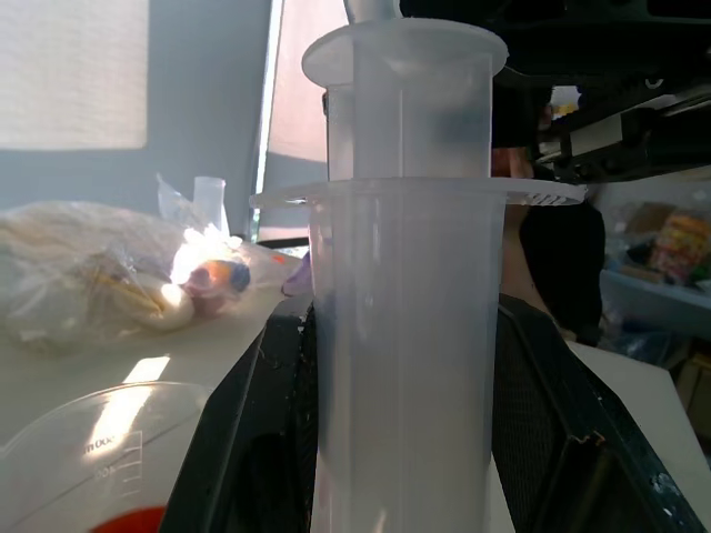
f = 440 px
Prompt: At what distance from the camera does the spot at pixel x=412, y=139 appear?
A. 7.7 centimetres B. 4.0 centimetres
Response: A.

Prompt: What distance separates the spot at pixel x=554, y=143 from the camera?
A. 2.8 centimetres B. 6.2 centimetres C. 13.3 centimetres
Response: C.

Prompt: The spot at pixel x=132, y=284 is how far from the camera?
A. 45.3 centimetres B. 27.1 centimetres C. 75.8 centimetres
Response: A.

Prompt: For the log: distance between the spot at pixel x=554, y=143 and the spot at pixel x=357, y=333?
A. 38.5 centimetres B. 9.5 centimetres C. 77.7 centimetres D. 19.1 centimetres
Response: B.

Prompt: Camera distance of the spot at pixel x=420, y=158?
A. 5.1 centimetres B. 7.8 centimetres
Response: B.

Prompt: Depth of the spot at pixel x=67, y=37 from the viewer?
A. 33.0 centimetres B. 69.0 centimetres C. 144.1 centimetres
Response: B.

